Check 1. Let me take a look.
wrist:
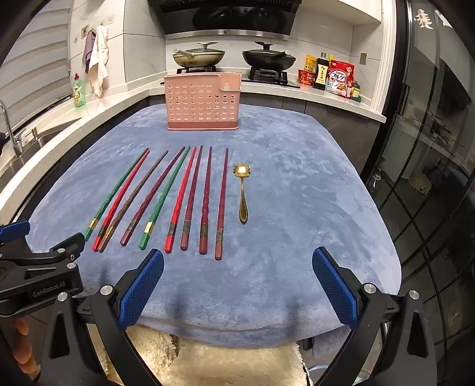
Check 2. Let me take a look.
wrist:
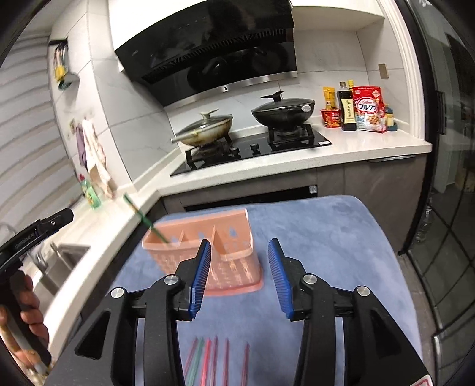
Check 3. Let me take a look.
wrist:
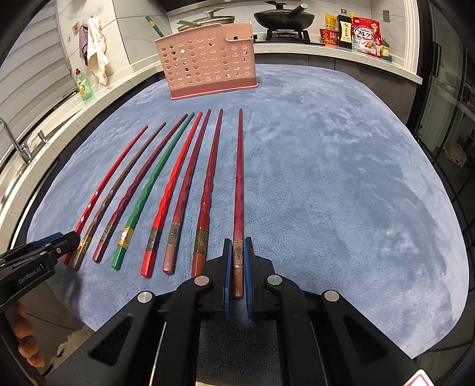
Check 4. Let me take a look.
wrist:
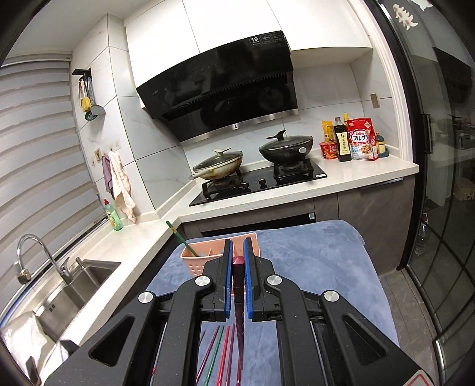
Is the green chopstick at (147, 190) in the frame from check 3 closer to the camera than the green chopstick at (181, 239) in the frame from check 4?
Yes

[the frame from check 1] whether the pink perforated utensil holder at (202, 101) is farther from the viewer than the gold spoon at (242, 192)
Yes

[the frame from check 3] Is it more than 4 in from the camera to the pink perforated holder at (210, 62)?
Yes

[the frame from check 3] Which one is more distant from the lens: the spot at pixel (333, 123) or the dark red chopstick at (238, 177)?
spot at pixel (333, 123)

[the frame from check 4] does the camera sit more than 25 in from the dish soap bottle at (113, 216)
Yes

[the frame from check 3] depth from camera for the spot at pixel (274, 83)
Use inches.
12.8

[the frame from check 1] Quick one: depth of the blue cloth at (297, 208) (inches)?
10.2

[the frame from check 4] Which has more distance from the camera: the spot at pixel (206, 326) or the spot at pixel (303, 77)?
spot at pixel (303, 77)

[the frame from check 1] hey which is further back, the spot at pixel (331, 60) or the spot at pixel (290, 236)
spot at pixel (331, 60)

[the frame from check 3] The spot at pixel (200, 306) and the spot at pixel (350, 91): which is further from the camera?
spot at pixel (350, 91)

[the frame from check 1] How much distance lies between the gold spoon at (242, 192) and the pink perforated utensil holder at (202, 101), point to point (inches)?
10.4

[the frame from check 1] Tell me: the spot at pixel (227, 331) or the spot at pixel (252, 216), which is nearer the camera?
spot at pixel (227, 331)

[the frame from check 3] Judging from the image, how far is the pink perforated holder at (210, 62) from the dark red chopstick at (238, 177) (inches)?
10.3

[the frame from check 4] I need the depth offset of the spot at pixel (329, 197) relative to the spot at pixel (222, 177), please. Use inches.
-11.2

